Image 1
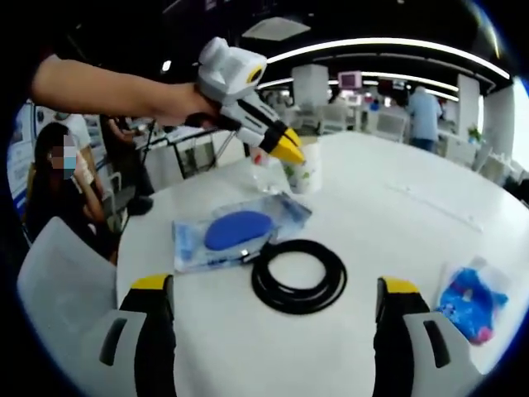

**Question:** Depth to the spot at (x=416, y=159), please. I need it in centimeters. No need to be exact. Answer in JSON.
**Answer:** {"result_cm": 51}

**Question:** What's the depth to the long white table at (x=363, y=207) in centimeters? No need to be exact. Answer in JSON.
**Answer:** {"result_cm": 30}

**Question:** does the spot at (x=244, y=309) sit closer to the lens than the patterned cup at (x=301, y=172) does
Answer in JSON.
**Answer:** {"result": true}

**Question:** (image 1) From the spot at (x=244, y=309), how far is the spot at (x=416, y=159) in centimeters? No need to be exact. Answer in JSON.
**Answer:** {"result_cm": 76}

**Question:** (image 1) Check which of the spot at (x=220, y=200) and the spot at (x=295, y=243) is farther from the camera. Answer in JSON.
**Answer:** {"result": "spot at (x=220, y=200)"}

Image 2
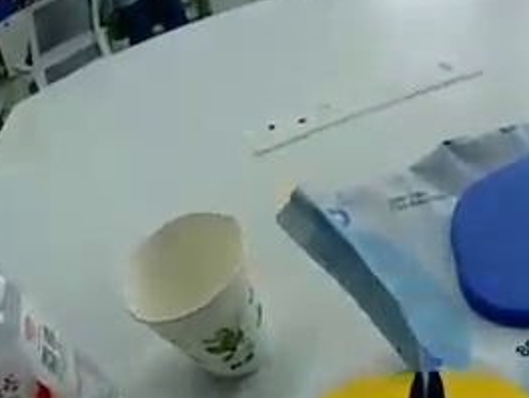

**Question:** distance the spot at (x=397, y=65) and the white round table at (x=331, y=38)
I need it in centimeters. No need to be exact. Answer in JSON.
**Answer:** {"result_cm": 16}

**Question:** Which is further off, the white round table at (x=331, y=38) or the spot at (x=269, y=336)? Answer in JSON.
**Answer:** {"result": "white round table at (x=331, y=38)"}

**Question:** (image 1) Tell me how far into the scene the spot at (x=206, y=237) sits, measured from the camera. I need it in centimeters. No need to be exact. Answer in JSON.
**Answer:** {"result_cm": 26}

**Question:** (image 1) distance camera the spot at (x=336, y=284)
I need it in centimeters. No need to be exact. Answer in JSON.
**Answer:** {"result_cm": 17}

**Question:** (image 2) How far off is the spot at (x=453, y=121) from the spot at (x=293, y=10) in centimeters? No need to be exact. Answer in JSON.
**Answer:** {"result_cm": 52}

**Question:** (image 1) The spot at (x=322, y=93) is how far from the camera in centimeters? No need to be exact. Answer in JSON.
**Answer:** {"result_cm": 443}

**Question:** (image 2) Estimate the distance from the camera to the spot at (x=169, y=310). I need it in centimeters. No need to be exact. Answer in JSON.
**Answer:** {"result_cm": 23}

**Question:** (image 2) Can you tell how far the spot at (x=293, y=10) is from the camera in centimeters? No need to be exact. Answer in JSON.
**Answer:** {"result_cm": 79}

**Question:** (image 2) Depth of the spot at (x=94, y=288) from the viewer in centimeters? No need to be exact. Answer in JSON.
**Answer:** {"result_cm": 34}

